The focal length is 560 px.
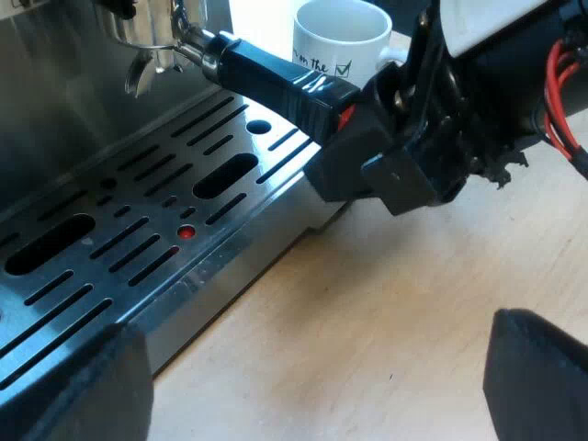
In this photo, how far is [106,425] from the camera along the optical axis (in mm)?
97

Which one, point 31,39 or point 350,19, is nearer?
point 31,39

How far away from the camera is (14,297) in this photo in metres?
0.296

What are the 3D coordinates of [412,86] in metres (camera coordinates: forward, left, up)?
(0.213, -0.042, 0.056)

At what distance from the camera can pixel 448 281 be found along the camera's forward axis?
1.297ft

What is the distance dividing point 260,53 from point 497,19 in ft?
0.409

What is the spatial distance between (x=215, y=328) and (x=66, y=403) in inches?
10.80

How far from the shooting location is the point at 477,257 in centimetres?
41.3

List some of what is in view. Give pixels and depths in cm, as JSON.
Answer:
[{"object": "table", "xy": [386, 312], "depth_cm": 37.3}, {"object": "holder", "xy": [156, 41], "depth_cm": 28.9}, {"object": "espresso machine", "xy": [55, 119], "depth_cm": 33.6}]

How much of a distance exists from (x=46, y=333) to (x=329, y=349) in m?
0.163

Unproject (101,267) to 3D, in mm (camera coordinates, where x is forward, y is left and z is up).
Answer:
(313, 112, -19)

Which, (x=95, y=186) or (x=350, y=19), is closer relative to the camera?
(x=95, y=186)

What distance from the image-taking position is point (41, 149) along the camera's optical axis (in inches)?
13.29

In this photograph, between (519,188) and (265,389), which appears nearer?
(265,389)

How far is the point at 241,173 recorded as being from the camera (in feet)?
1.276

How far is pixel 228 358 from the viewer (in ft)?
1.122

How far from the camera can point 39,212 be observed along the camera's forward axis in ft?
1.116

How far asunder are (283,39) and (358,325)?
1.238 feet
